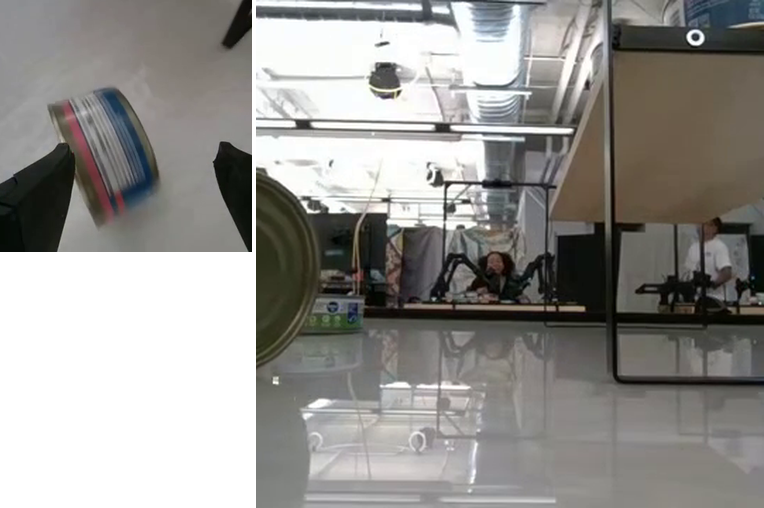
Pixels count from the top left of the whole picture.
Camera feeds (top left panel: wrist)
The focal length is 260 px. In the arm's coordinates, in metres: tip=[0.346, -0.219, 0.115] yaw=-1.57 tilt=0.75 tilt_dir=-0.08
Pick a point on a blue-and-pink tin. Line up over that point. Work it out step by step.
Blue-and-pink tin: pixel (106, 153)
Spot straight below the gripper: (136, 168)
Offset right in the image ≈ -0.016 m
Offset up in the image ≈ 0.007 m
Image right, in the arm's axes = (cos(yaw), sin(yaw)) = (cos(-1.57), sin(-1.57)) = (0.001, -1.000)
Image up, in the arm's axes = (-sin(yaw), cos(yaw)) = (1.000, 0.001)
Move = offset right × image right + offset up × image up = -0.016 × (0.001, -1.000) + 0.007 × (1.000, 0.001) = (0.007, 0.016) m
Goal = tip + move = (0.346, -0.219) + (0.007, 0.016) = (0.353, -0.203) m
Length of the move = √(0.007² + 0.016²) = 0.017 m
Lined up to begin with (within 0.02 m)? 0.017 < 0.02, so yes
